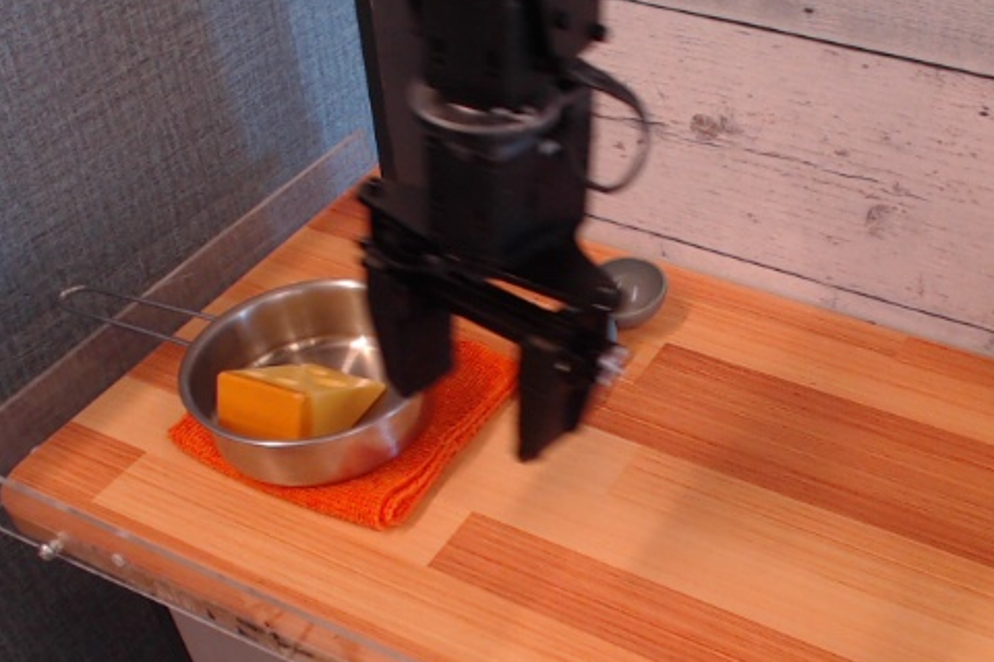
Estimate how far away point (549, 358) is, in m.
0.369
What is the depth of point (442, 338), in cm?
42.8
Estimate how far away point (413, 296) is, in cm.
40.5
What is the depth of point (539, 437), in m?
0.391
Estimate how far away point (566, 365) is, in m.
0.375
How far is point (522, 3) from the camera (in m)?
0.326
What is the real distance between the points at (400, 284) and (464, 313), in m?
0.023
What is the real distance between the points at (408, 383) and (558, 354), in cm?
7.7
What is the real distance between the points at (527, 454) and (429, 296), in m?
0.059
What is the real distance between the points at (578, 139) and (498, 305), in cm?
5.5
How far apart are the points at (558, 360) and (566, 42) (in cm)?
8.9
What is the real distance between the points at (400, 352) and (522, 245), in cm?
6.5
